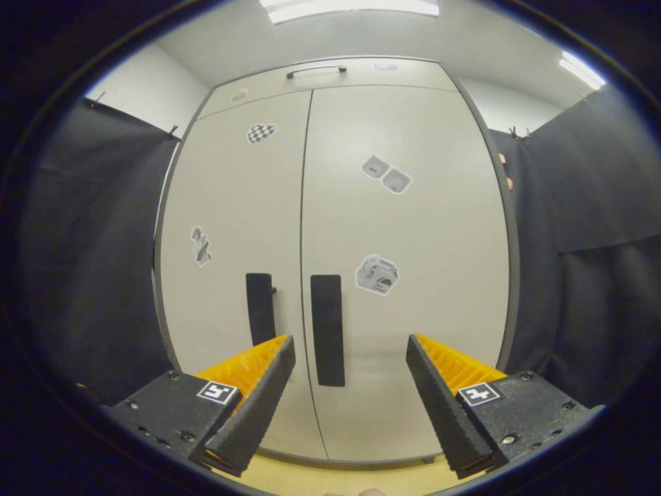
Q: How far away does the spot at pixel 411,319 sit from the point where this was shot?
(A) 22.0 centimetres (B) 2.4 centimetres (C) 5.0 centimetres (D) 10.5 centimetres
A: A
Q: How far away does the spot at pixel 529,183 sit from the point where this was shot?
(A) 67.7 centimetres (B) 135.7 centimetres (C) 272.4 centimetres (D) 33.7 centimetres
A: A
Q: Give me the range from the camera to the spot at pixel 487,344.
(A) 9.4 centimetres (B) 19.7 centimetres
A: B
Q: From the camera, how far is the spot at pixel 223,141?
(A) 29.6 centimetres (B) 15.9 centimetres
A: A
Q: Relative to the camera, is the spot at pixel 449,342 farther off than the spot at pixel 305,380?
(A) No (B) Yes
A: A
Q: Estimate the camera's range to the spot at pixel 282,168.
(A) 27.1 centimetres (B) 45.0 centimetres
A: A
